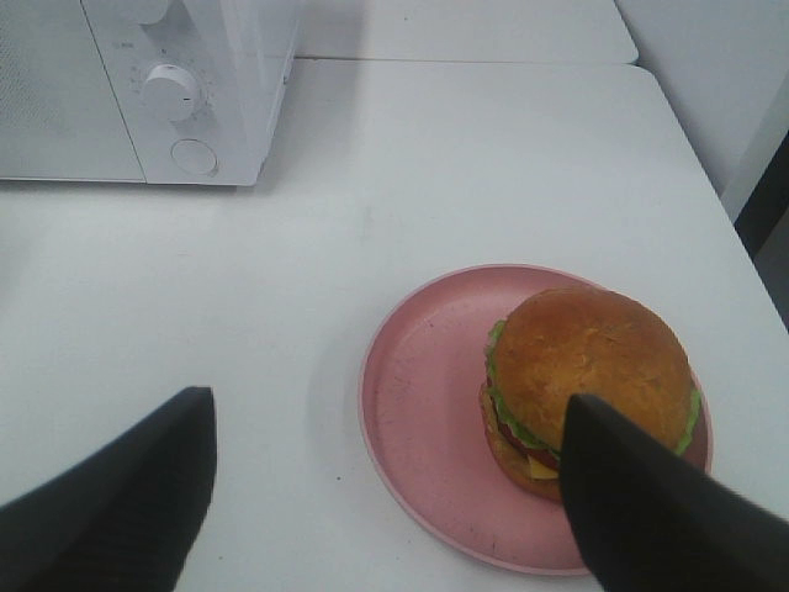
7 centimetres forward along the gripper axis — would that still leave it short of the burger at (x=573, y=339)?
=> Yes.
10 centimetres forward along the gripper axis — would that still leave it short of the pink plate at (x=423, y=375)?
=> Yes.
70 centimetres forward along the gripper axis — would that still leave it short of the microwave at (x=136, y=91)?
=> No.
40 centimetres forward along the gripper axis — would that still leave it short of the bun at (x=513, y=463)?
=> No.
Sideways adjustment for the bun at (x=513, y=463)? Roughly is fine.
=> Right 7 centimetres.
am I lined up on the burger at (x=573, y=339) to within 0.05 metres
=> No.
